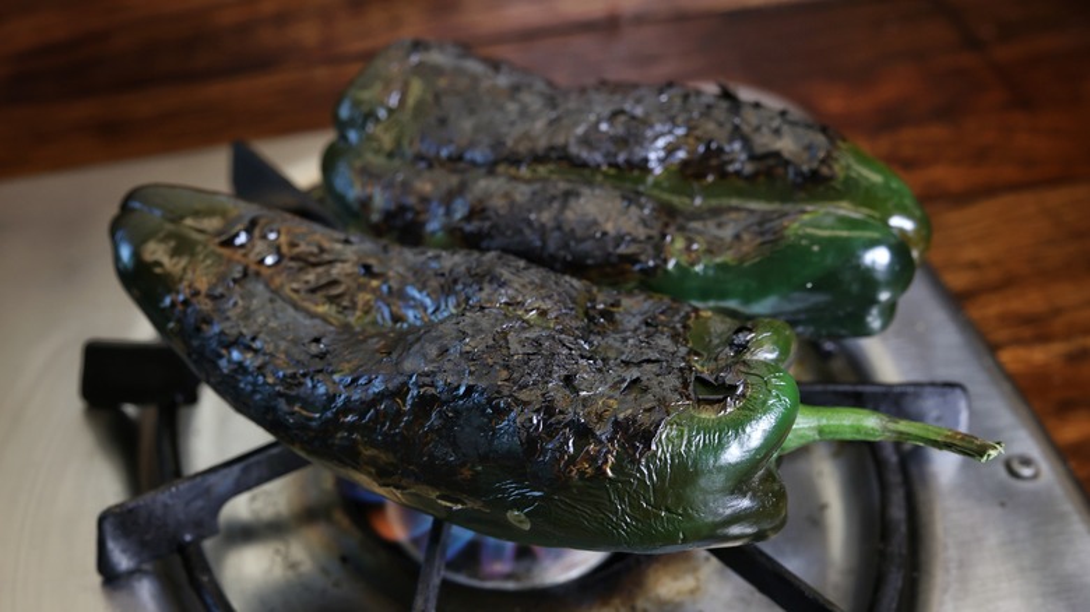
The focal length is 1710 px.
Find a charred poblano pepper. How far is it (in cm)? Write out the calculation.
Location: (482, 382)
Opposite edges: (119, 270), (992, 452)
Size in the image = sqrt((992 - 119)^2 + (452 - 270)^2) = 892 px
True size ≈ 15.3 cm
Depth = focal length * true size / size in the image = 1710 * 15.3 / 892 = 29.3 cm
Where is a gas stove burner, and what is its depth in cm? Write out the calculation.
Location: (468, 547)
Opposite edges: (348, 510), (594, 569)
Size in the image = sqrt((594 - 348)^2 + (569 - 510)^2) = 253 px
True size ≈ 4.8 cm
Depth = focal length * true size / size in the image = 1710 * 4.8 / 253 = 32.4 cm
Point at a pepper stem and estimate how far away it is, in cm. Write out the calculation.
Location: (881, 432)
Opposite edges: (797, 421), (1001, 446)
Size in the image = sqrt((1001 - 797)^2 + (446 - 421)^2) = 206 px
True size ≈ 3.5 cm
Depth = focal length * true size / size in the image = 1710 * 3.5 / 206 = 29.1 cm
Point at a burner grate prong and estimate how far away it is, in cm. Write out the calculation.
Location: (182, 510)
Opposite edges: (98, 558), (291, 452)
Size in the image = sqrt((291 - 98)^2 + (558 - 452)^2) = 220 px
True size ≈ 4.1 cm
Depth = focal length * true size / size in the image = 1710 * 4.1 / 220 = 31.9 cm
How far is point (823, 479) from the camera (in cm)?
34.0
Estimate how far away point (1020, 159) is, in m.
0.424
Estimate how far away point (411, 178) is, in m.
0.345
